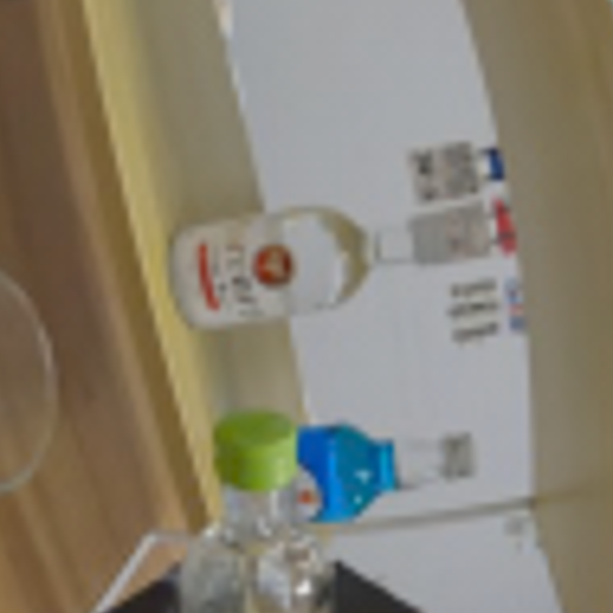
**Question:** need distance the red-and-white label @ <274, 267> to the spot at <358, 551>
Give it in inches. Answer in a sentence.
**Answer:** Taking depth into account, the red-and-white label @ <274, 267> and the spot at <358, 551> are 93.8 in apart.

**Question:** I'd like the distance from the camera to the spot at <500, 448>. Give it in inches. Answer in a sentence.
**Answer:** In this image, the depth of the spot at <500, 448> is roughly 82.9 in.

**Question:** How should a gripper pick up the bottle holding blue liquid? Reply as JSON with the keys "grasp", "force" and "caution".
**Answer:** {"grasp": "close around the body from the side", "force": "gentle but firm", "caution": "keep it upright and avoid knocking the neighbouring bottles"}

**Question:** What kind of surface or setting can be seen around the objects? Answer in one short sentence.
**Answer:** The bottles are by wood-toned surfaces, with a pale panel behind them.

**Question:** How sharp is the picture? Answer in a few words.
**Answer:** Blurry and low in resolution.

